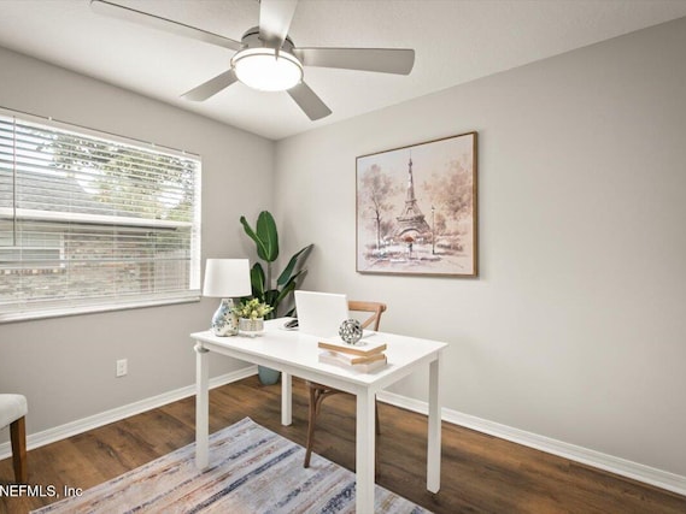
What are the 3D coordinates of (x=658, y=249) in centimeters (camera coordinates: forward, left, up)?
(194, -171, 4)

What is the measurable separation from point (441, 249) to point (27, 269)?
2.82 metres

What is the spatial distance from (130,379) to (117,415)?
26 centimetres

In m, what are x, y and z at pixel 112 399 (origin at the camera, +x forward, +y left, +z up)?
(2.58, 1.72, -1.06)

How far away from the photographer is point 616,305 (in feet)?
6.77

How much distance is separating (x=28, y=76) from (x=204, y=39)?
1531mm

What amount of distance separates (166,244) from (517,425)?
302 cm

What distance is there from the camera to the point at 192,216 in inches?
124

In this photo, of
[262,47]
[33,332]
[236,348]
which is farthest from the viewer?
[33,332]

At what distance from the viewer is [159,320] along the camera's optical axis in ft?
9.51

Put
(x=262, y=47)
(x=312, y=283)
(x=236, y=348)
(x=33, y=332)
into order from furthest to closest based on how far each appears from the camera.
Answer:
(x=312, y=283) > (x=33, y=332) > (x=236, y=348) > (x=262, y=47)

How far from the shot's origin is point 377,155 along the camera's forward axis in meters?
3.01

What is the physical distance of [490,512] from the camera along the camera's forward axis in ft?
5.66

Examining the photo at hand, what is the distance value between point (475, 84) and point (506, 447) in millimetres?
2489

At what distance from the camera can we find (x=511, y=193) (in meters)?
2.39

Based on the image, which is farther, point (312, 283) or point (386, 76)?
point (312, 283)

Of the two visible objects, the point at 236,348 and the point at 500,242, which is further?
the point at 500,242

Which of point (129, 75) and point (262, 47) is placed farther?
point (129, 75)

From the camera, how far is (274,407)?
2853mm

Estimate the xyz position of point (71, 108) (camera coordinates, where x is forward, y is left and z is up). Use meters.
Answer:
(2.37, 1.87, 1.02)

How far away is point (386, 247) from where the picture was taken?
2.98 meters

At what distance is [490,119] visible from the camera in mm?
2479

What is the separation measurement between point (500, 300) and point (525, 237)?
45 cm
